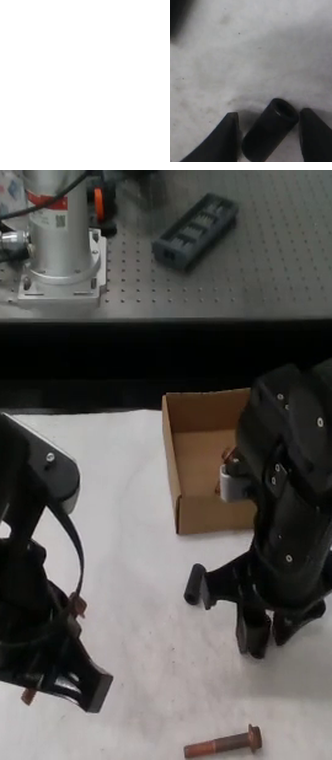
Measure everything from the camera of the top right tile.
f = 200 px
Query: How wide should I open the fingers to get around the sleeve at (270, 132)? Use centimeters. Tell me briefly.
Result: I'd put it at 1.8 cm.
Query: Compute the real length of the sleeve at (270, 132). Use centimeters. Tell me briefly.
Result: 3.9 cm, roughly.
